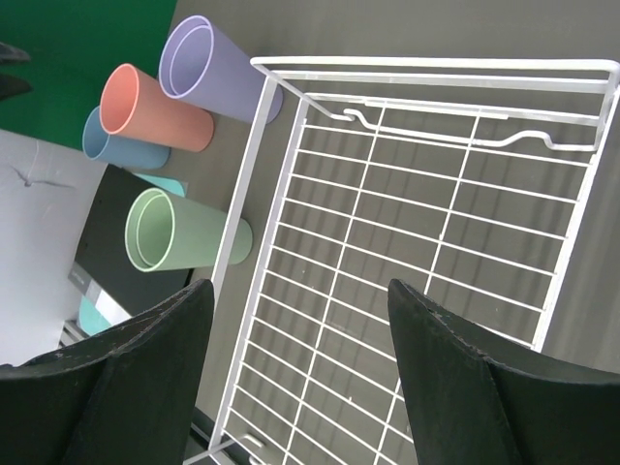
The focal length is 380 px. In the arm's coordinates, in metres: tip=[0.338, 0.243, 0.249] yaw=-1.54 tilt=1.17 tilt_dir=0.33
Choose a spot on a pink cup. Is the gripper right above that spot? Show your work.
Pink cup: at (137, 108)
Spot straight below the gripper: (449, 301)
Error right in the picture ≈ -0.303 m
Error up in the picture ≈ 0.218 m
Picture right, in the arm's axes = (cos(yaw), sin(yaw)) = (cos(-1.54), sin(-1.54)) = (0.031, -1.000)
Picture up, in the arm's axes = (-sin(yaw), cos(yaw)) = (1.000, 0.031)
Move = error right * picture right + error up * picture up = -0.303 * (0.031, -1.000) + 0.218 * (1.000, 0.031) = (0.209, 0.310) m
New position = tip + move = (0.338, 0.243) + (0.209, 0.310) = (0.547, 0.553) m
Distance to move = sqrt(0.209^2 + 0.310^2) = 0.374 m
Lined up (within 0.02 m)? 0.374 >= 0.02, so no
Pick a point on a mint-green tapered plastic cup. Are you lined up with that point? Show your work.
Mint-green tapered plastic cup: at (179, 227)
Spot straight below the gripper: (449, 301)
Error right in the picture ≈ -0.224 m
Error up in the picture ≈ 0.071 m
Picture right, in the arm's axes = (cos(yaw), sin(yaw)) = (cos(-1.54), sin(-1.54)) = (0.031, -1.000)
Picture up, in the arm's axes = (-sin(yaw), cos(yaw)) = (1.000, 0.031)
Move = error right * picture right + error up * picture up = -0.224 * (0.031, -1.000) + 0.071 * (1.000, 0.031) = (0.064, 0.226) m
New position = tip + move = (0.338, 0.243) + (0.064, 0.226) = (0.402, 0.469) m
Distance to move = sqrt(0.064^2 + 0.226^2) = 0.235 m
Lined up (within 0.02 m)? 0.235 >= 0.02, so no
